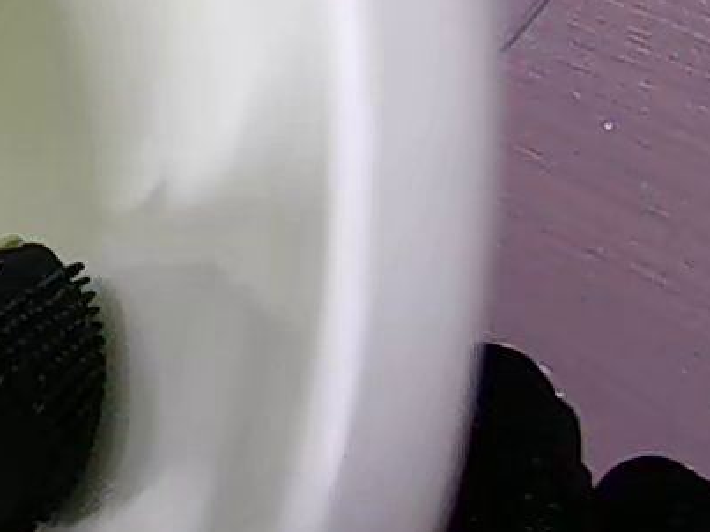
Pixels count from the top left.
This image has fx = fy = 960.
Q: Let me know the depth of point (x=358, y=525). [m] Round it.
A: 0.07m
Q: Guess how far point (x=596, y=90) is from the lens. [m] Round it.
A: 0.28m
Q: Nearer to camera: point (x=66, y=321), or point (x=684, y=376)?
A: point (x=66, y=321)
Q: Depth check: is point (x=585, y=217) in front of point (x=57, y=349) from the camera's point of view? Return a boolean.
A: false
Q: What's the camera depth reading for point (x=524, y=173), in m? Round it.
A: 0.31m
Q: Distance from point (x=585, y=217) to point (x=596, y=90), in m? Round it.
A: 0.04m
